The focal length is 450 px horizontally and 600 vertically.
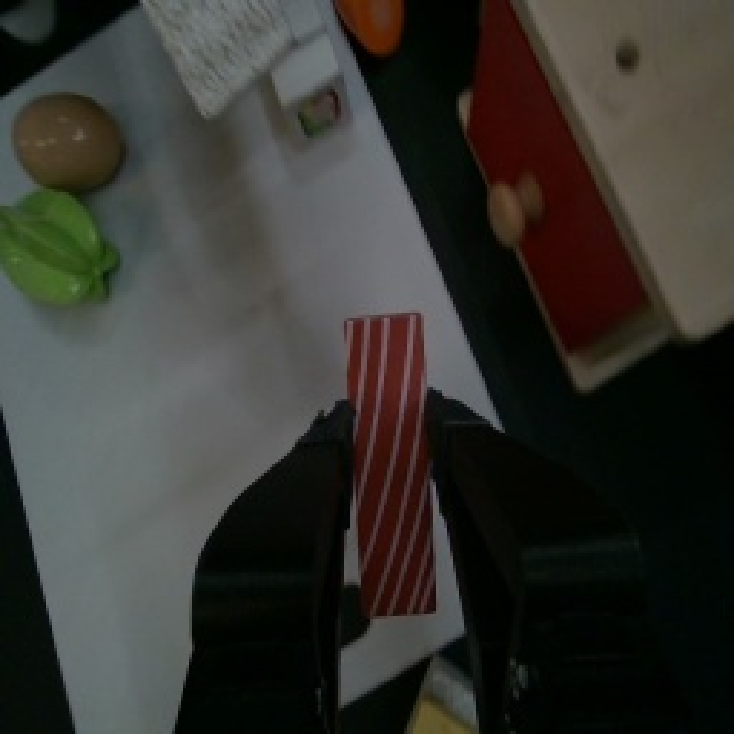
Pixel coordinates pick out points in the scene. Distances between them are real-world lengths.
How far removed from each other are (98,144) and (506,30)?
21.7 cm

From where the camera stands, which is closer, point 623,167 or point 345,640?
point 623,167

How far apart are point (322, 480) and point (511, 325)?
0.587ft

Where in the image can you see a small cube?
(308, 107)

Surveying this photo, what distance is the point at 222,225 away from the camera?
10.66 inches

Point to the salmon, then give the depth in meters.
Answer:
(391, 494), 0.132 meters

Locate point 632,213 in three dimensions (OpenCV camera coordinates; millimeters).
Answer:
(89, -39, 149)

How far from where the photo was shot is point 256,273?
26.4cm

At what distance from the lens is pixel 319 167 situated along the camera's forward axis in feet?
0.885

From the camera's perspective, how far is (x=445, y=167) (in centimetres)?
26.3

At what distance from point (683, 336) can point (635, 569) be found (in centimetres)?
9.9

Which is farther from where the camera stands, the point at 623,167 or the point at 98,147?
the point at 98,147

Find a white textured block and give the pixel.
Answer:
(230, 44)

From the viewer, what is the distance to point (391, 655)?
224 millimetres

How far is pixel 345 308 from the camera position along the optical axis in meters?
0.254

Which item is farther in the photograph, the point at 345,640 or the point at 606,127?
the point at 345,640

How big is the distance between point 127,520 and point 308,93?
201mm

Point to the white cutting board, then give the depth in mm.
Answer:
[205, 402], 254 mm

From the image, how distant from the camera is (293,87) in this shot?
0.242 meters

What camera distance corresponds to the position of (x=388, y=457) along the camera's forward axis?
13.2 centimetres

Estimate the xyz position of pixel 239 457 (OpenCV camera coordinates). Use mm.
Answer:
(-70, 37, 246)
